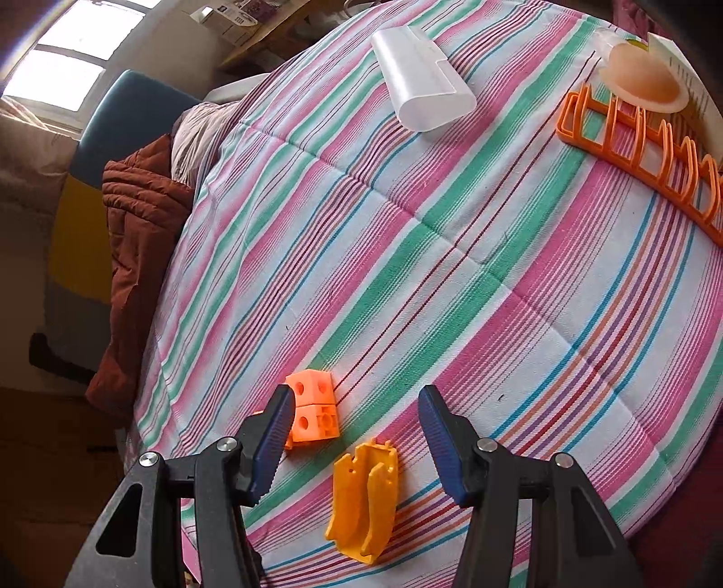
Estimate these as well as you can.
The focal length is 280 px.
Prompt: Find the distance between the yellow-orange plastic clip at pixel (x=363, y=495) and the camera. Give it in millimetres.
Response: 117 millimeters

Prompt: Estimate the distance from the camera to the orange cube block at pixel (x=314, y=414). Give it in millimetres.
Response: 139 millimeters

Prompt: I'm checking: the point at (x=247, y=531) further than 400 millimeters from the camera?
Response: no

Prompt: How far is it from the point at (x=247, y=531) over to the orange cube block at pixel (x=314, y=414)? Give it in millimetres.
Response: 174 millimeters

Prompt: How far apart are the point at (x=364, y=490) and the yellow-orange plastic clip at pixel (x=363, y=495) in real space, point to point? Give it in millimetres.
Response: 3 millimeters

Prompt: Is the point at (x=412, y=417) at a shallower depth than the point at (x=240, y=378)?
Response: yes

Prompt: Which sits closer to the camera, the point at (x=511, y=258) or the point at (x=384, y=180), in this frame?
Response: the point at (x=511, y=258)

